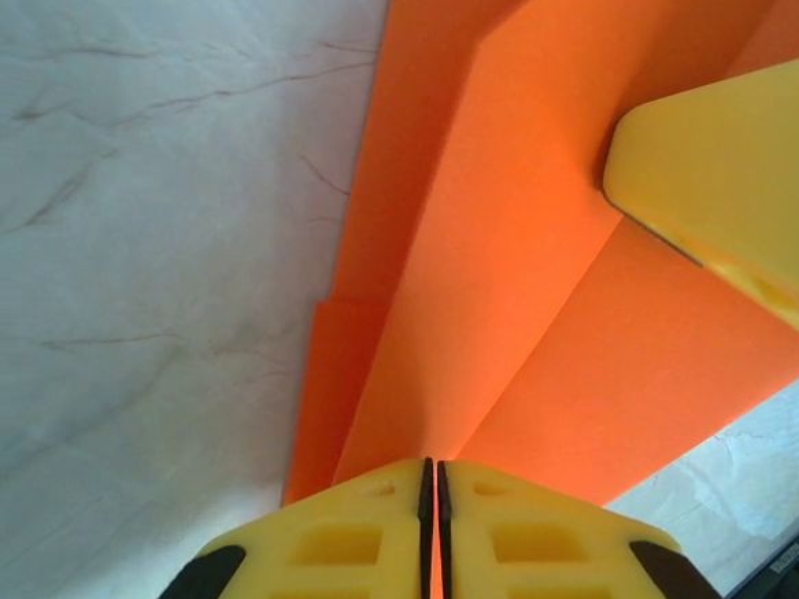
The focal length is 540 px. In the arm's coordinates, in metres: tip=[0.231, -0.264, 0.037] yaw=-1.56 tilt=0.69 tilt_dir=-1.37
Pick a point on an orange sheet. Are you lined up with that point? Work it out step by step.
Orange sheet: pixel (510, 272)
Where the gripper would land if lowered vertically: (368, 432)
Gap right in the picture ≈ 0.011 m
Gap up in the picture ≈ 0.038 m
Picture right, in the arm's axes = (cos(yaw), sin(yaw)) = (cos(-1.56), sin(-1.56)) = (0.011, -1.000)
Picture up, in the arm's axes = (-sin(yaw), cos(yaw)) = (1.000, 0.011)
Move = gap right × picture right + gap up × picture up = 0.011 × (0.011, -1.000) + 0.038 × (1.000, 0.011) = (0.038, -0.011) m
New position = tip + move = (0.231, -0.264) + (0.038, -0.011) = (0.269, -0.275) m
Length of the move = √(0.038² + (-0.011)²) = 0.040 m
Lined up (within 0.02 m)? 0.040 ≥ 0.02, so no
